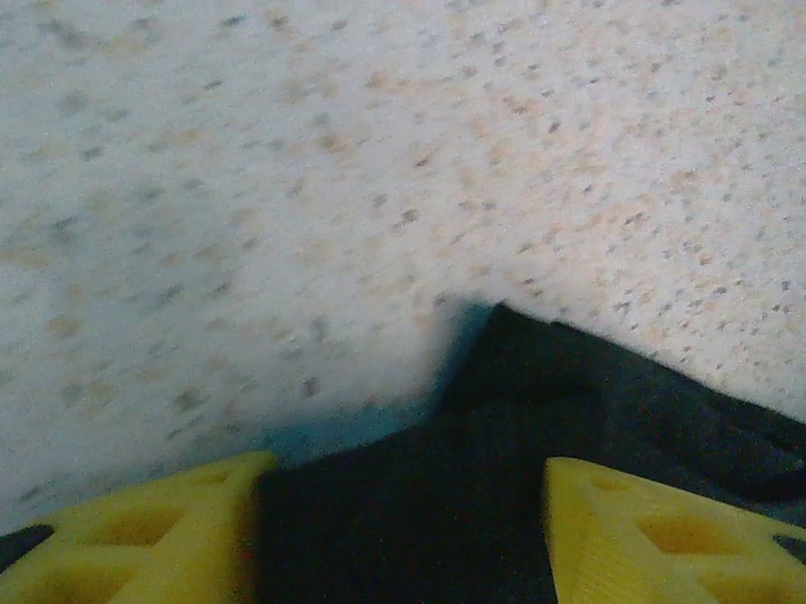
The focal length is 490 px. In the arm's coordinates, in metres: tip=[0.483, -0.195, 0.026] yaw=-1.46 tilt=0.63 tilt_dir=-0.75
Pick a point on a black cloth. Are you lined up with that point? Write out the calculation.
Black cloth: pixel (504, 478)
Going straight down, the gripper lands at: (409, 481)
Gap right in the picture ~ 0.020 m
Gap up in the picture ~ -0.002 m
Picture right, in the arm's axes = (cos(yaw), sin(yaw)) = (cos(-1.46), sin(-1.46)) = (0.111, -0.994)
Picture up, in the arm's axes = (-sin(yaw), cos(yaw)) = (0.994, 0.111)
Move = gap right * picture right + gap up * picture up = 0.020 * (0.111, -0.994) + (-0.002) * (0.994, 0.111) = (0.000, -0.020) m
Goal = tip + move = (0.483, -0.195) + (0.000, -0.020) = (0.483, -0.215) m
Distance to move = sqrt(0.000**2 + (-0.020)**2) = 0.02000 m
Lined up (within 0.02 m)? 0.02000 >= 0.02, so no
